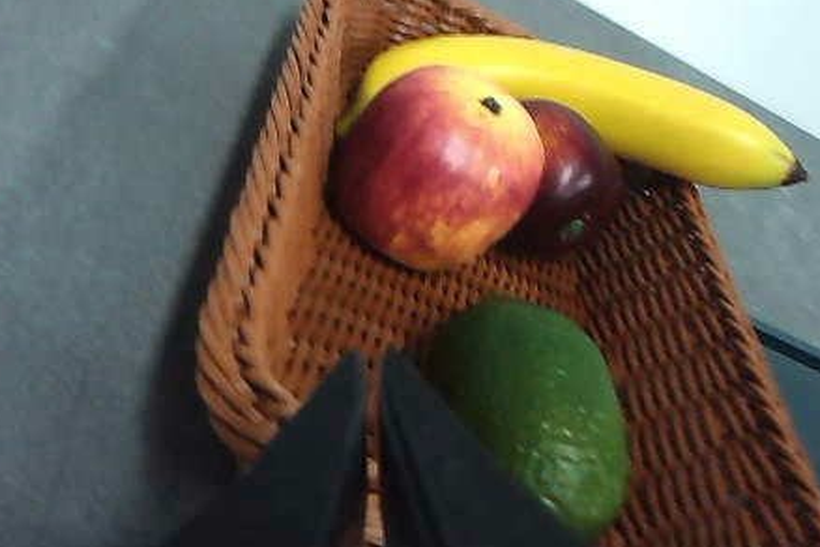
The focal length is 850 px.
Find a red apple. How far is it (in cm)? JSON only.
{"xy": [577, 197], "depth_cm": 34.4}
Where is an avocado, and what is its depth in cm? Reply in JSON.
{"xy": [515, 366], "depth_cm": 23.9}
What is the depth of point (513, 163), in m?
0.29
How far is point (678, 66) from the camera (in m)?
0.77
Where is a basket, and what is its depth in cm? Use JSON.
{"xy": [723, 525], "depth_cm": 26.5}
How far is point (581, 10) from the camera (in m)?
0.74
